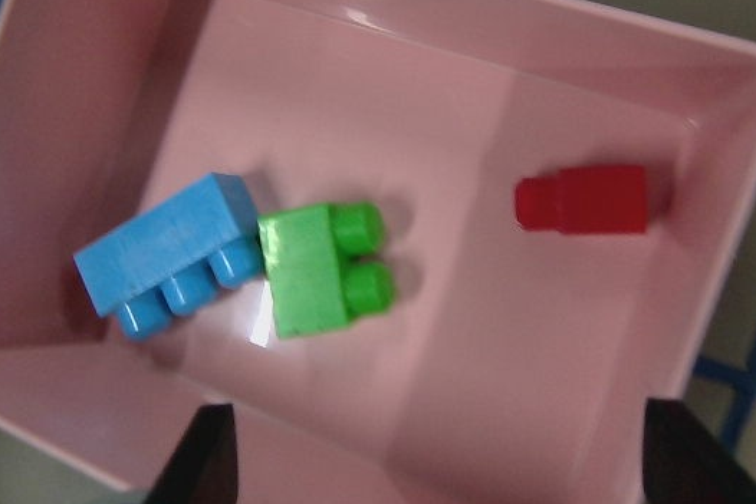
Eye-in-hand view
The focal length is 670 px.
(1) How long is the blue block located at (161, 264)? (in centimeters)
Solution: about 9.9 centimeters
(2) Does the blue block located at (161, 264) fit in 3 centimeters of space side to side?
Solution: no
